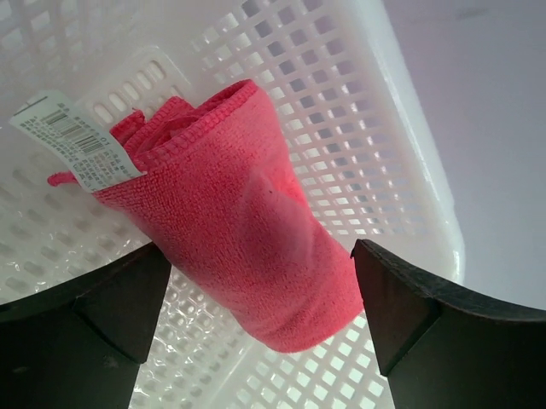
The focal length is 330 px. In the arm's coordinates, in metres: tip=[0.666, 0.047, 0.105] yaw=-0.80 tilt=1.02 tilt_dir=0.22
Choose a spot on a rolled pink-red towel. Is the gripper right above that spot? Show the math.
Rolled pink-red towel: pixel (239, 221)
Going straight down, the gripper lands at: (262, 245)
Offset right in the image ≈ -0.021 m
Offset up in the image ≈ 0.014 m
Image right, in the arm's axes = (cos(yaw), sin(yaw)) = (cos(-0.80), sin(-0.80)) = (0.697, -0.717)
Image up, in the arm's axes = (-sin(yaw), cos(yaw)) = (0.717, 0.697)
Move = offset right * image right + offset up * image up = -0.021 * (0.697, -0.717) + 0.014 * (0.717, 0.697) = (-0.005, 0.025) m
Target = tip + move = (0.666, 0.047) + (-0.005, 0.025) = (0.661, 0.072) m
Distance to move = sqrt((-0.005)^2 + 0.025^2) = 0.025 m
Lined up (within 0.02 m)? 0.025 >= 0.02, so no
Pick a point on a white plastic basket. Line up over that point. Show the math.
White plastic basket: pixel (375, 153)
Going straight down, the gripper lands at: (262, 245)
Offset right in the image ≈ 0.073 m
Offset up in the image ≈ 0.043 m
Image right, in the arm's axes = (cos(yaw), sin(yaw)) = (cos(-0.80), sin(-0.80)) = (0.697, -0.717)
Image up, in the arm's axes = (-sin(yaw), cos(yaw)) = (0.717, 0.697)
Move = offset right * image right + offset up * image up = 0.073 * (0.697, -0.717) + 0.043 * (0.717, 0.697) = (0.082, -0.022) m
Target = tip + move = (0.666, 0.047) + (0.082, -0.022) = (0.748, 0.025) m
Distance to move = sqrt(0.082^2 + (-0.022)^2) = 0.085 m
Lined up before the move (within 0.02 m)? 0.085 >= 0.02, so no
